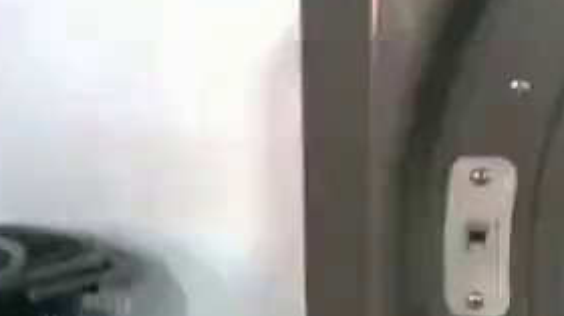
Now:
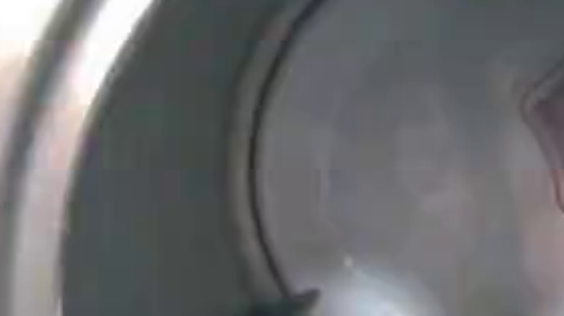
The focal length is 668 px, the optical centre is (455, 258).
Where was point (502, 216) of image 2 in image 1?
out of view
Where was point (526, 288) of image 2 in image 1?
out of view
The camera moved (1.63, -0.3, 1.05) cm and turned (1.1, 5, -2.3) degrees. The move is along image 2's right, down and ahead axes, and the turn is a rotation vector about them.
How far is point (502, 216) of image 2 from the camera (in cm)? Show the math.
In image 1: out of view, so can't triangulate
Depth by eye ~ 8.2 cm
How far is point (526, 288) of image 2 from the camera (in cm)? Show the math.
In image 1: out of view, so can't triangulate
Depth by eye ~ 8.3 cm
